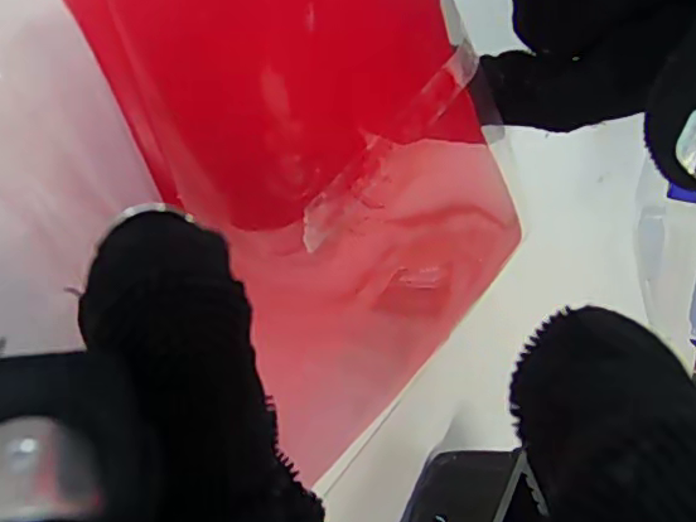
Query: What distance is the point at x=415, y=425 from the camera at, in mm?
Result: 257 millimetres.
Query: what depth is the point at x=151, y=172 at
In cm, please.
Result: 15 centimetres.
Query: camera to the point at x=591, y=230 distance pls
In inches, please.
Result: 17 inches.
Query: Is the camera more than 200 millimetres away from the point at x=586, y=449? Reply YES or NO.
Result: NO.
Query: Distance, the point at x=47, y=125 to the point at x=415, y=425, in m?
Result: 0.17 metres.
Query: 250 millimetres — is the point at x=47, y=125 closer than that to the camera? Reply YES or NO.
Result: YES.
